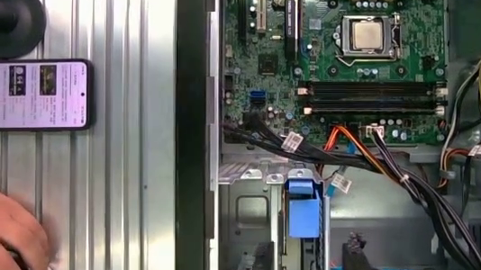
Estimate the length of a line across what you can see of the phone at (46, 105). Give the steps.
Actual span: about 7.9 cm
Edges: (46, 59), (46, 130)
Apparent span = 130 - 59 = 71 px
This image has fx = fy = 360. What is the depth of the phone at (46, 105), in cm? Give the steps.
Depth = focal length * actual span / apparent span = 360 * 7.9 / 71 = 40.1 cm
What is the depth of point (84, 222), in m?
0.403
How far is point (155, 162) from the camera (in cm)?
40.5
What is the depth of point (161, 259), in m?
0.402
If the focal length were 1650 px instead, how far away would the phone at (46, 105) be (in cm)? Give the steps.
Depth = focal length * actual span / apparent span = 1650 * 7.9 / 71 = 183.6 cm
